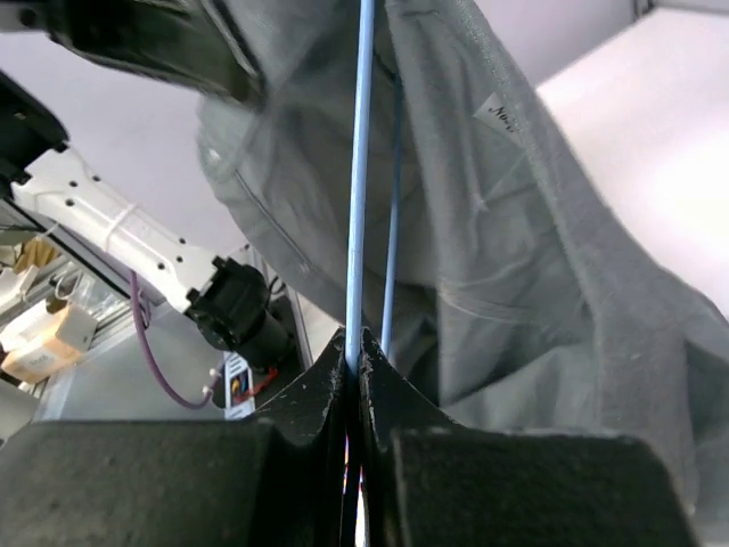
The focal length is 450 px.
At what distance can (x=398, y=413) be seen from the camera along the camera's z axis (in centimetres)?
8.2

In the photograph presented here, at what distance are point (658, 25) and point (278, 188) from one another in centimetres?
76.5

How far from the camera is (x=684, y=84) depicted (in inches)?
21.72

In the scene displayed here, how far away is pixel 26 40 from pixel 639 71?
814mm

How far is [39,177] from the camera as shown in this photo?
1.335 ft

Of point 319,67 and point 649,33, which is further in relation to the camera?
point 649,33

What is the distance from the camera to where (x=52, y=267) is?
1239 millimetres

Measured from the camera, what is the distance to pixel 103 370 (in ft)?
2.560

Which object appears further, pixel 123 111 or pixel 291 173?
pixel 123 111

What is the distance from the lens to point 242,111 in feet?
0.500

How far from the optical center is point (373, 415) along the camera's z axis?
3.18 inches

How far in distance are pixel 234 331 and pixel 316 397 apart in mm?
419

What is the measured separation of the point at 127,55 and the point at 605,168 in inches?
20.56

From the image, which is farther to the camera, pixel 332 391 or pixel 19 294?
pixel 19 294

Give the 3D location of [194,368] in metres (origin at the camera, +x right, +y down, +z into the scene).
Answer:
(-0.251, 0.135, 0.655)

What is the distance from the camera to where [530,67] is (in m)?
0.764

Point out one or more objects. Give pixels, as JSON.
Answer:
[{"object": "hanger", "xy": [358, 171]}, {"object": "shirt", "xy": [513, 228]}]

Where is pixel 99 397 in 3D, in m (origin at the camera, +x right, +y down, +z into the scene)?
(-0.436, 0.197, 0.728)
